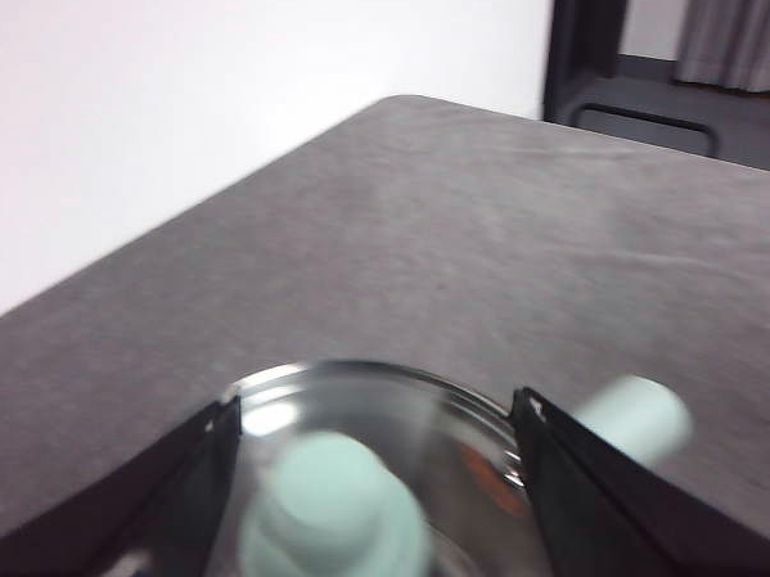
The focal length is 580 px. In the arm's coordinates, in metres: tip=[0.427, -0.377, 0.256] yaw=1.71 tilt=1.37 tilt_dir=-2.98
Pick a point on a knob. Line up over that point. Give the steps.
Knob: pixel (331, 508)
Where the gripper would land: (400, 553)
Offset right in the image ≈ -0.016 m
Offset up in the image ≈ 0.002 m
Image right, in the arm's axes = (cos(yaw), sin(yaw)) = (cos(1.71), sin(1.71)) = (-0.139, 0.990)
Image up, in the arm's axes = (-sin(yaw), cos(yaw)) = (-0.990, -0.139)
Move = offset right × image right + offset up × image up = -0.016 × (-0.139, 0.990) + 0.002 × (-0.990, -0.139) = (0.000, -0.016) m
New position = tip + move = (0.427, -0.377) + (0.000, -0.016) = (0.427, -0.393) m
Distance to move = √(0.000² + (-0.016)²) = 0.016 m
Lined up before moving (within 0.02 m)? 0.016 < 0.02, so yes
